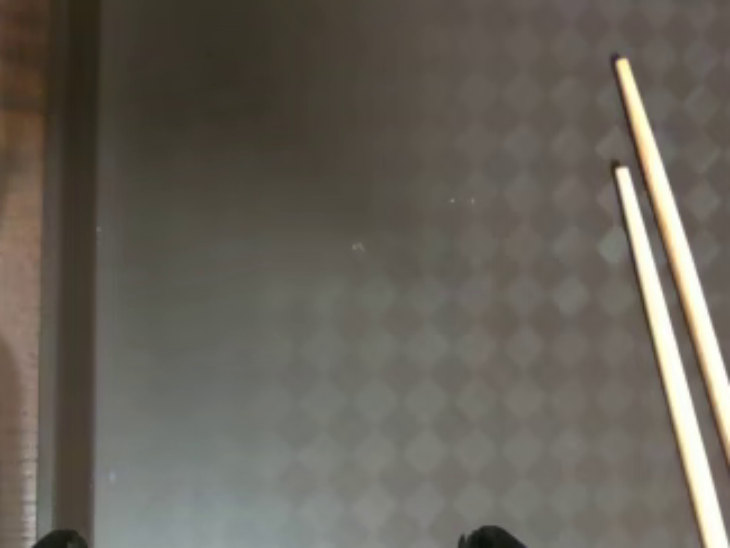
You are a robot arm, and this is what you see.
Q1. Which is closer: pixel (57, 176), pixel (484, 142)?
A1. pixel (57, 176)

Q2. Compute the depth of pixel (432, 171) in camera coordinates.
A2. 254mm

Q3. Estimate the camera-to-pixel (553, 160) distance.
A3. 268mm

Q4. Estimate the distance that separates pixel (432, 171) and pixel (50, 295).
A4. 132mm

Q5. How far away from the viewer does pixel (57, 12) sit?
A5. 223mm

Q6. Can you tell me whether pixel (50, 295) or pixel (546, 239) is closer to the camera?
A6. pixel (50, 295)

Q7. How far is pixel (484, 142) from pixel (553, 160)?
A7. 27mm

